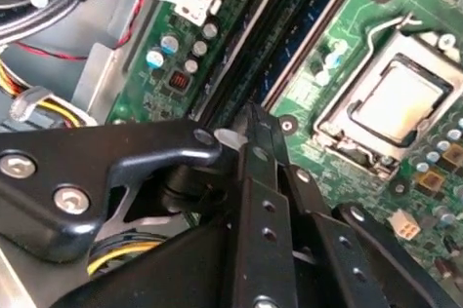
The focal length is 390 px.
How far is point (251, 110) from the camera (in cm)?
15.9
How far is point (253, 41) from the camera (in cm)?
17.1
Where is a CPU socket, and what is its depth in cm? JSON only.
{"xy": [403, 87], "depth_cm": 18.1}
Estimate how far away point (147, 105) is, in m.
0.195
